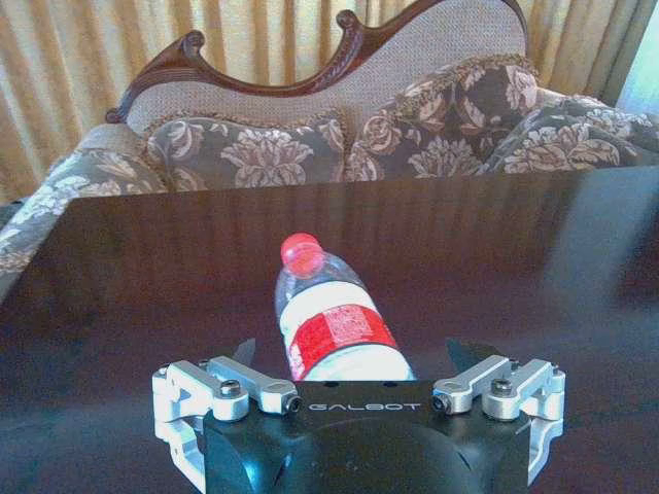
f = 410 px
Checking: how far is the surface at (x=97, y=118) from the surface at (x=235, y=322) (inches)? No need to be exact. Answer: Approximately 82in
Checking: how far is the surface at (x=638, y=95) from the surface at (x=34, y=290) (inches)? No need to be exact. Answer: Approximately 101in
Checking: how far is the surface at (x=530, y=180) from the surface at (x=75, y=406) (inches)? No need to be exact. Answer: Approximately 23in
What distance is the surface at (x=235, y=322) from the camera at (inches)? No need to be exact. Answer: Approximately 13in
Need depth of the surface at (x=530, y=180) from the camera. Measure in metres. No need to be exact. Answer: Approximately 0.57m
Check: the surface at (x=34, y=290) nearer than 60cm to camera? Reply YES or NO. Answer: YES
